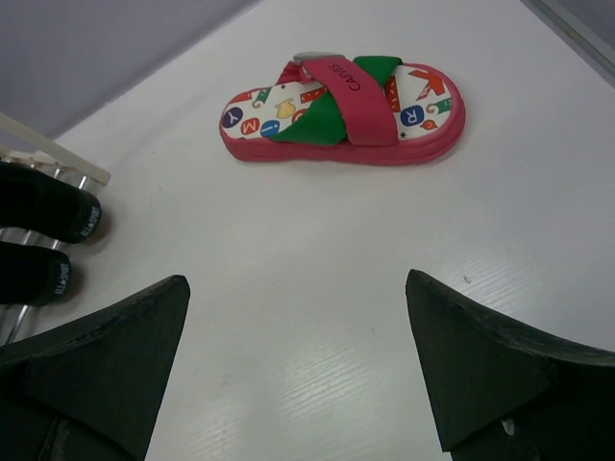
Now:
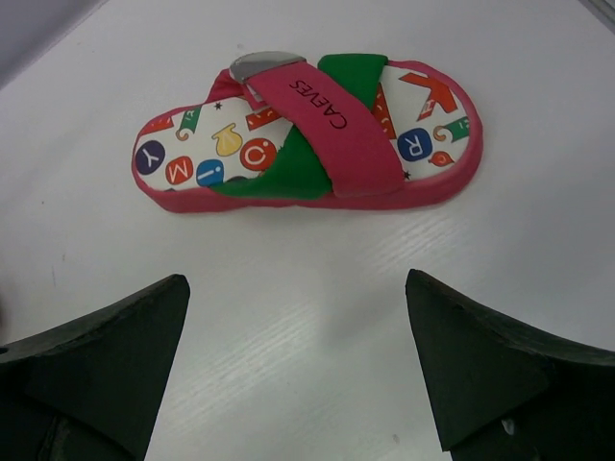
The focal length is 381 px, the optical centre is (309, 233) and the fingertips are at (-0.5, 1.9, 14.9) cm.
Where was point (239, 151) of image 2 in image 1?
[292, 115]
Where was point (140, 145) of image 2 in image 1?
[227, 110]
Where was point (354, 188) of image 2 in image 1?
[362, 138]
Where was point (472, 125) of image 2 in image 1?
[454, 103]
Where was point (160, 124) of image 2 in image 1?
[243, 97]
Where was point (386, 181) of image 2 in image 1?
[385, 135]
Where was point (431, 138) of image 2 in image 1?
[424, 111]
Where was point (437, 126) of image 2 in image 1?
[429, 103]
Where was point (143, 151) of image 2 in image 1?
[229, 113]
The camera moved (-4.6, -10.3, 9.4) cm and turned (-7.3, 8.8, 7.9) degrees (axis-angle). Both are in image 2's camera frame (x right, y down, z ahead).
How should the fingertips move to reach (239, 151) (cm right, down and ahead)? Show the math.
Same point in image 1: (292, 115)
Lens distortion: small
With the camera's turn undone = (292, 115) rotated by (7.3, -8.8, -7.9) degrees = (209, 64)
Disparity in y = 64 - 151 = -87 px
Pixels from centre = 64 - 233 = -169 px
Depth = (focal length * move down - pixels from centre * move ahead) / disparity = (381 * (-10.3) - (-169) * 9.4) / (-87) = (-3924.3 - (-1588.6)) / (-87) = -2335.7 / (-87) = 26.8 cm
Right of the camera = (x - centre x) * depth / focal length = (239 - 309) * 26.8 / 381 = -4.9 cm
Down from the camera = (y - centre y) * depth / focal length = (151 - 233) * 26.8 / 381 = -5.8 cm
Offset = (right, down, depth) - fingertips = (-4.9, -5.8, 26.8) - (-0.5, 1.9, 14.9) = (-4.4, -7.7, 11.9) cm
Between the fingers? no
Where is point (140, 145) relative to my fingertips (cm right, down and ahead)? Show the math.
Same point in image 1: (227, 110)
Lens distortion: small
With the camera's turn undone = (227, 110) rotated by (7.3, -8.8, -7.9) degrees = (135, 64)
Disparity in y = 64 - 145 = -81 px
Pixels from centre = 64 - 233 = -169 px
Depth = (focal length * move down - pixels from centre * move ahead) / disparity = (381 * (-10.3) - (-169) * 9.4) / (-81) = (-3924.3 - (-1588.6)) / (-81) = -2335.7 / (-81) = 28.8 cm
Right of the camera = (x - centre x) * depth / focal length = (140 - 309) * 28.8 / 381 = -12.8 cm
Down from the camera = (y - centre y) * depth / focal length = (145 - 233) * 28.8 / 381 = -6.7 cm
Offset = (right, down, depth) - fingertips = (-12.8, -6.7, 28.8) - (-0.5, 1.9, 14.9) = (-12.3, -8.6, 13.9) cm
Between the fingers? no
